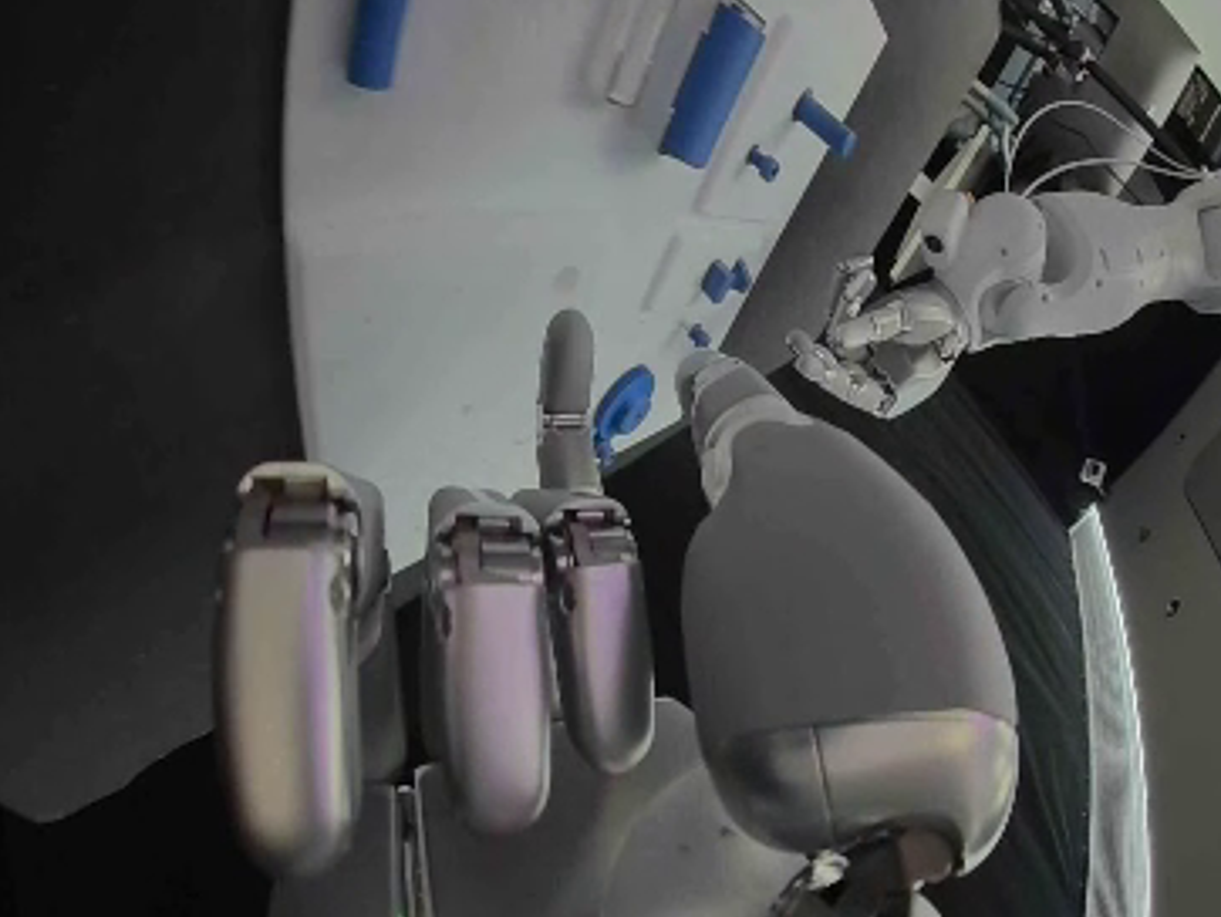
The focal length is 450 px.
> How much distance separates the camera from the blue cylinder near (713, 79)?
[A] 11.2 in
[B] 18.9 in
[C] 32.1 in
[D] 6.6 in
D
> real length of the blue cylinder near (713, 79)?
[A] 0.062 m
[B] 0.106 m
A
